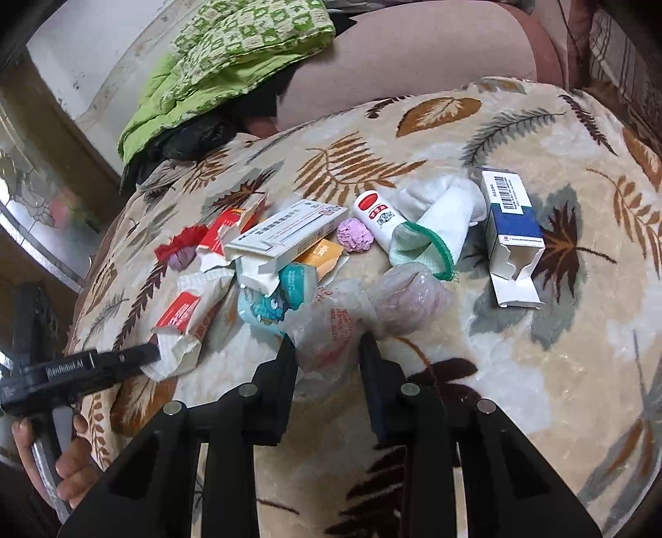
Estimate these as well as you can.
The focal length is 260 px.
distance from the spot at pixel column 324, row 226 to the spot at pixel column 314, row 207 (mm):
36
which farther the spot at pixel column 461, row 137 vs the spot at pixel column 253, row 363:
spot at pixel column 461, row 137
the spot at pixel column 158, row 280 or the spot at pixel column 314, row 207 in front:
spot at pixel column 314, row 207
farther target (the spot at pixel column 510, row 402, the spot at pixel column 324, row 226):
spot at pixel column 324, row 226
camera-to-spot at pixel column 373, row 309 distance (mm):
118
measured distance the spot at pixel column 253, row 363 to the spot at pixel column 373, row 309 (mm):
117
